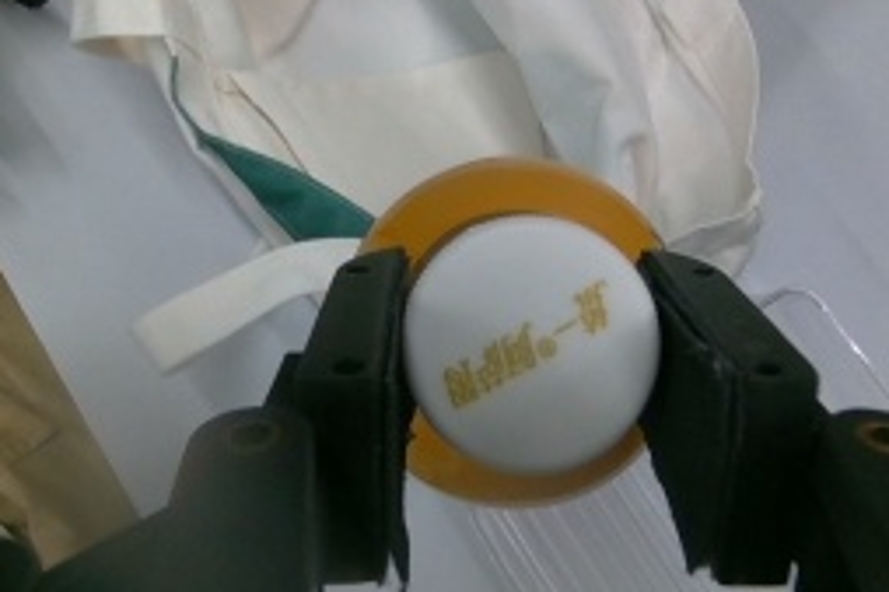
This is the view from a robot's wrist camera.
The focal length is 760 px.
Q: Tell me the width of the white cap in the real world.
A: 0.029 m wide.
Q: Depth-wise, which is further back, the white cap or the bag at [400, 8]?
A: Looks like the bag.
